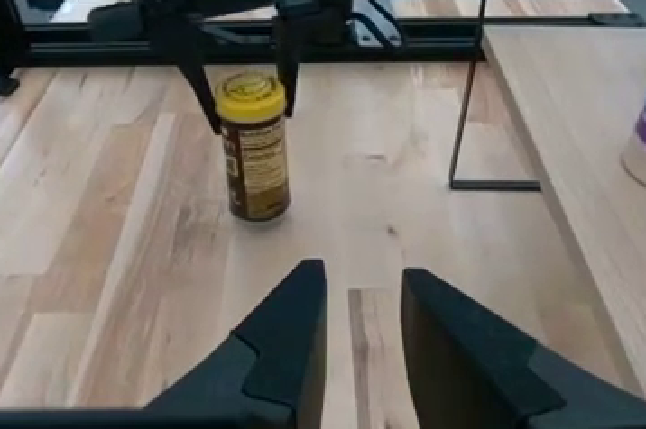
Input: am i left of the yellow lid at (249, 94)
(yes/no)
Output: no
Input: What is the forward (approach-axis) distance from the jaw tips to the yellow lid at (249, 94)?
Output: 29.9 centimeters from the fingertips.
